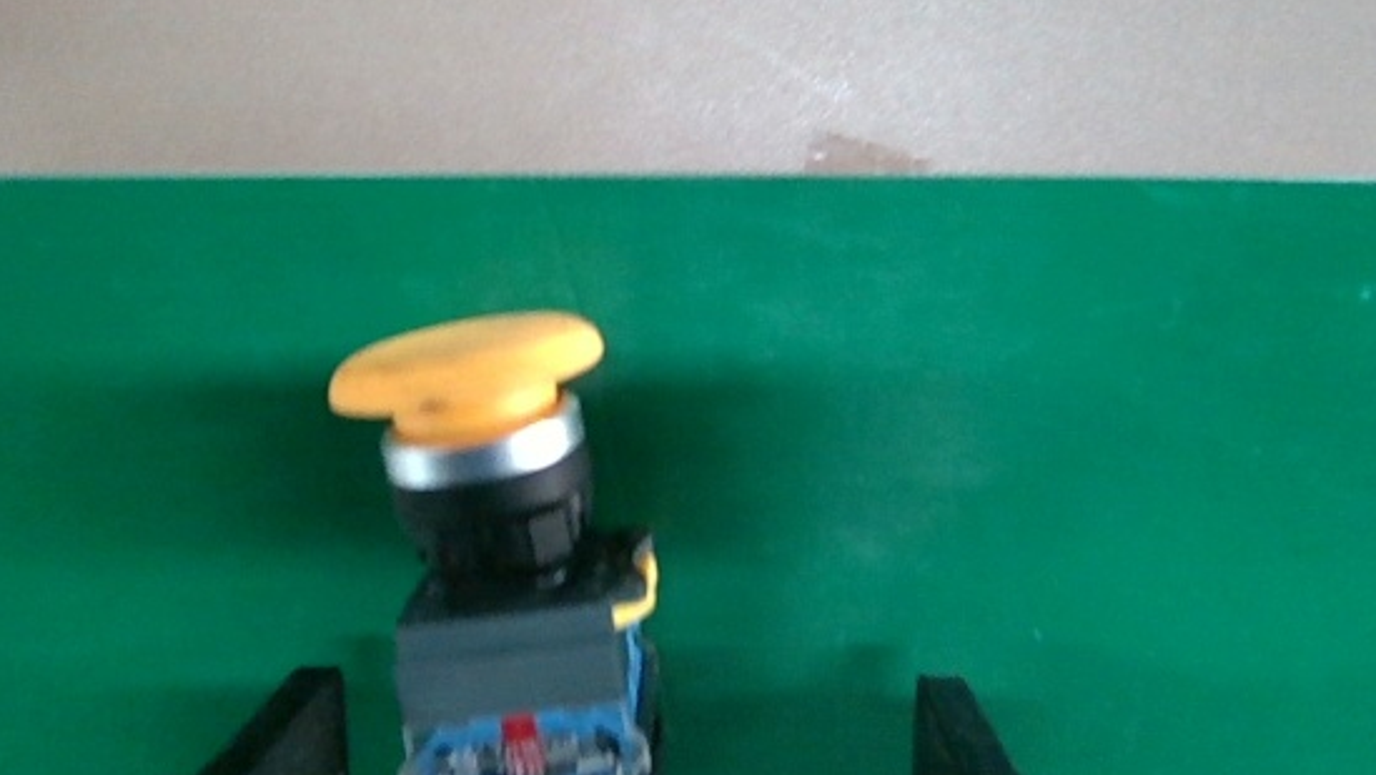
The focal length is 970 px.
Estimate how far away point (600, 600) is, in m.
0.127
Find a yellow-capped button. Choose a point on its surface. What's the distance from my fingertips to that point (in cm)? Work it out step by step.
Where the fingertips would meet: at (639, 698), depth ≈ 16.4 cm
Yellow-capped button: at (472, 379), depth ≈ 13.2 cm
Forward = object depth - fingertip depth = 13.2 - 16.4 = -3.2 cm
Right of the fingertips ≈ -2.1 cm
Down from the fingertips ≈ -5.5 cm
Distance = √(forward² + right² + down²) = √((-3.2)² + (-2.1)² + (-5.5)²) = 6.7 cm
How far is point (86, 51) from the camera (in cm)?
22.3
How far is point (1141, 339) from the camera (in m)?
0.157
